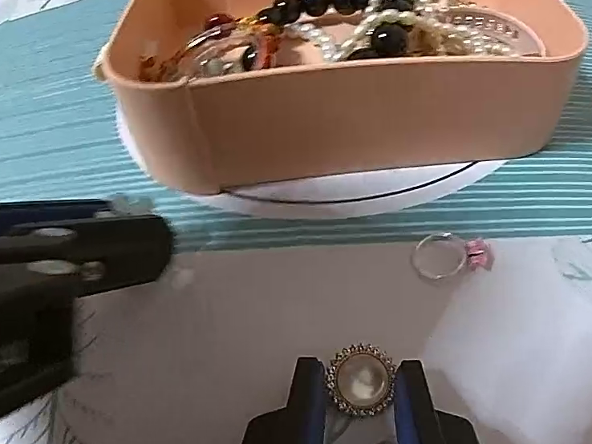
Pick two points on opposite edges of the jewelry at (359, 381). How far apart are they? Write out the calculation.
True span ~ 2.0 cm
Edges: (357, 416), (363, 344)
Apparent span = sqrt((363 - 357)**2 + (416 - 344)**2) = 72 px
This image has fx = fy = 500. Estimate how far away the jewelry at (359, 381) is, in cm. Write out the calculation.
Depth = focal length * true span / apparent span = 500 * 2.0 / 72 = 13.9 cm
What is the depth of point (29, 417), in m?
0.123
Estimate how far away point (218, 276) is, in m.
0.151
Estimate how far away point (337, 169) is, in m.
0.171
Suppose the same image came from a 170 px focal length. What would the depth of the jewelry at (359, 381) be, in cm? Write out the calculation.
Depth = focal length * true span / apparent span = 170 * 2.0 / 72 = 4.7 cm
